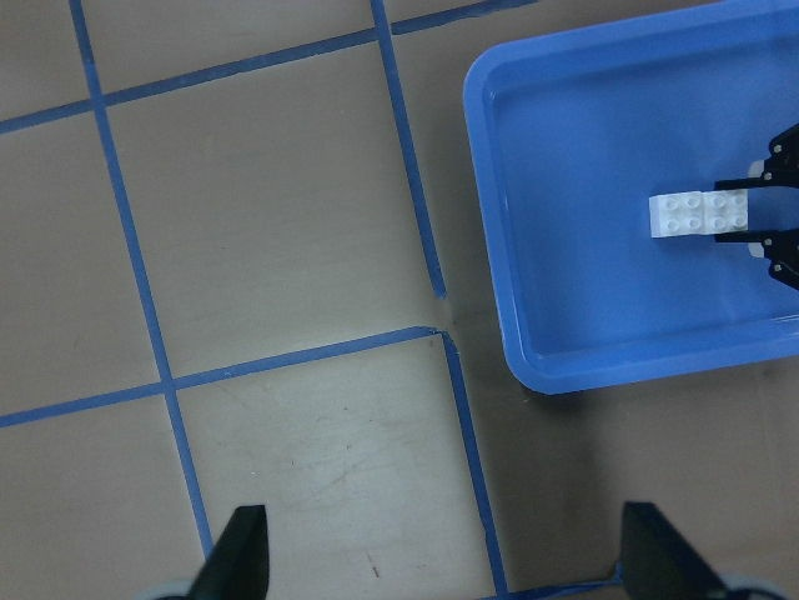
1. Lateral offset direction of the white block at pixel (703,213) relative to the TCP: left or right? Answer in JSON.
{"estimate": "right"}
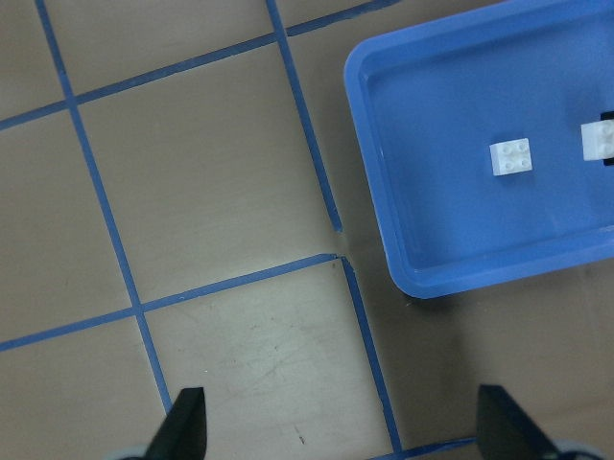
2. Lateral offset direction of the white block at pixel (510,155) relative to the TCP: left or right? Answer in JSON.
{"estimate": "right"}
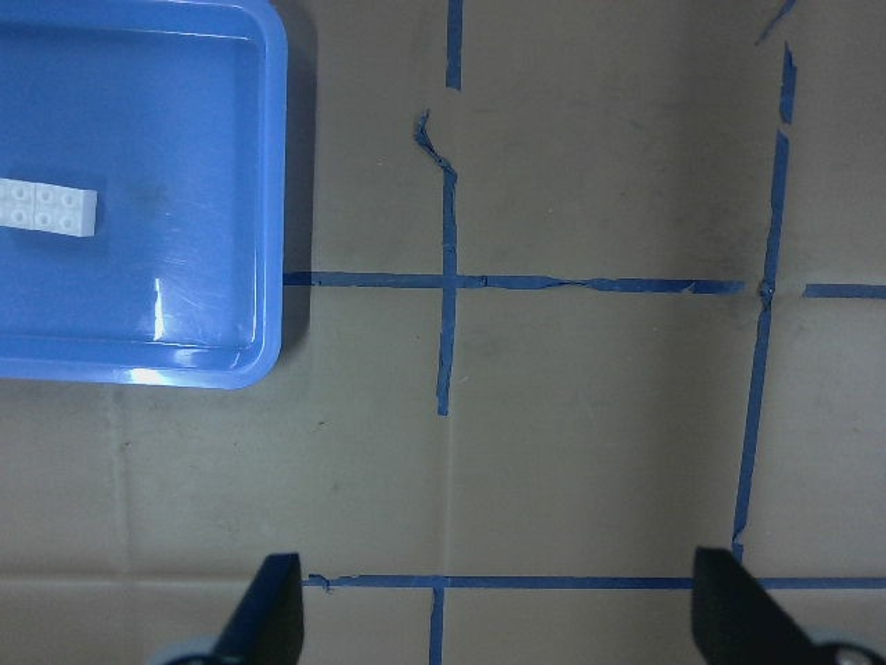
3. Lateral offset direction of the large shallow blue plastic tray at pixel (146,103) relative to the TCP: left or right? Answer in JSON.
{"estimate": "left"}
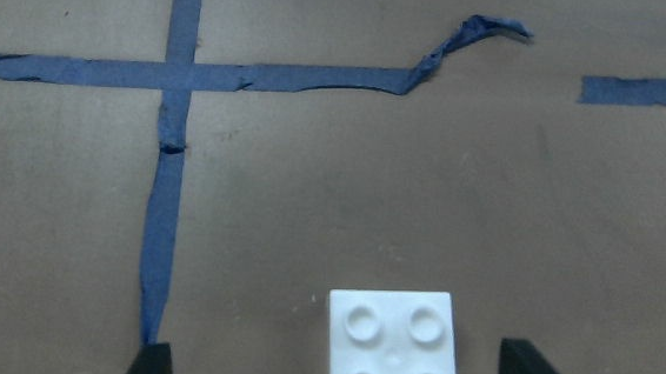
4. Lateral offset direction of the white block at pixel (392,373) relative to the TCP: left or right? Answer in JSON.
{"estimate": "right"}
